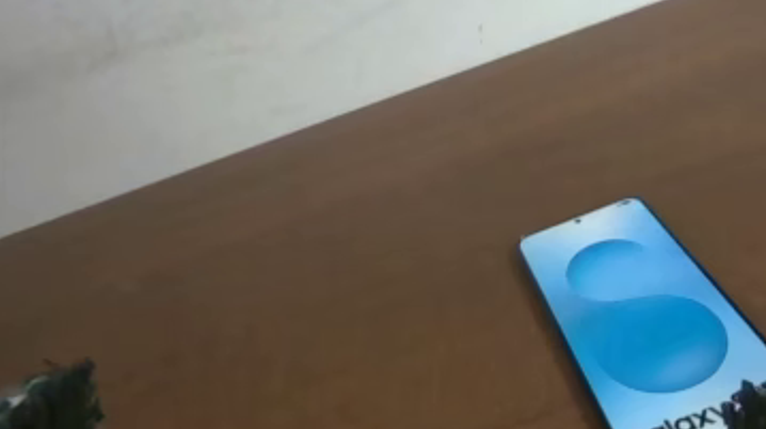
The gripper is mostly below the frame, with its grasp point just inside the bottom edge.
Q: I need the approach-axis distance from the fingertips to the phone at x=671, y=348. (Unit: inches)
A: about 6.4 inches
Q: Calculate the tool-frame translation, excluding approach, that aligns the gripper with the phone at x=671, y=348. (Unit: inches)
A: right 4.1 inches, down 5.0 inches
